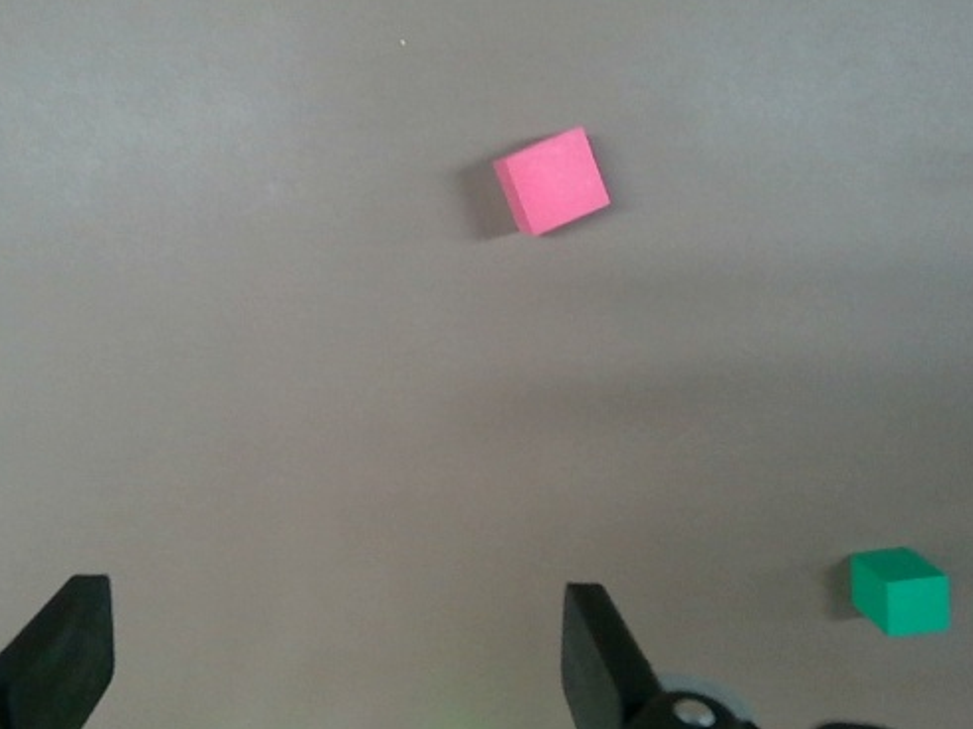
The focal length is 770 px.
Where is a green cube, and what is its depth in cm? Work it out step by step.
Position in the image: (898, 585)
Endpoints: (899, 549), (899, 634)
Size in the image = 634 - 549 = 85 px
Physical size ~ 7.1 cm
Depth = focal length * physical size / size in the image = 770 * 7.1 / 85 = 64.3 cm
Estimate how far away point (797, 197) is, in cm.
60.6
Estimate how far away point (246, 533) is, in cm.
66.4
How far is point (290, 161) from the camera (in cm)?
60.4
